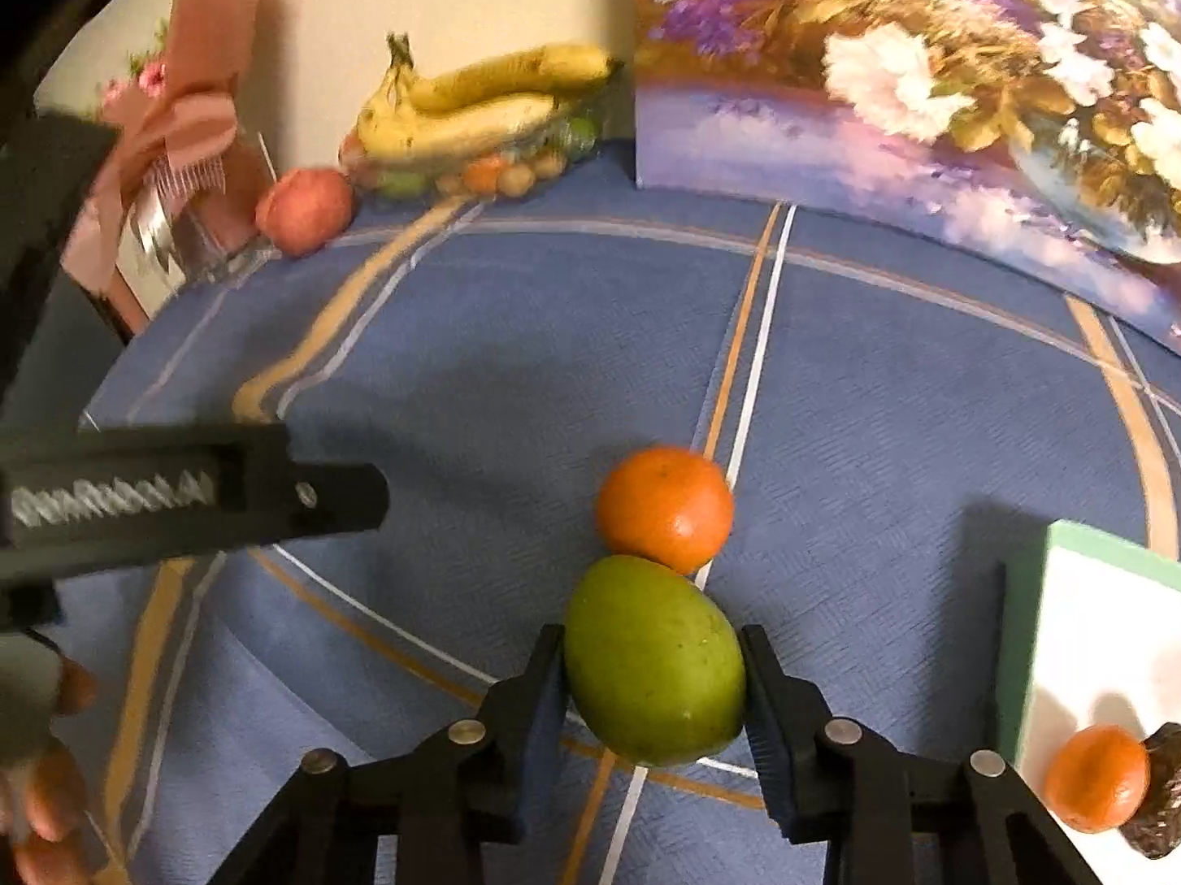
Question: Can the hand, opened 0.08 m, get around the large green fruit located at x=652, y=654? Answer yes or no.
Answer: yes

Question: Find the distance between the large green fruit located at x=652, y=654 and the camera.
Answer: Around 9.5 cm.

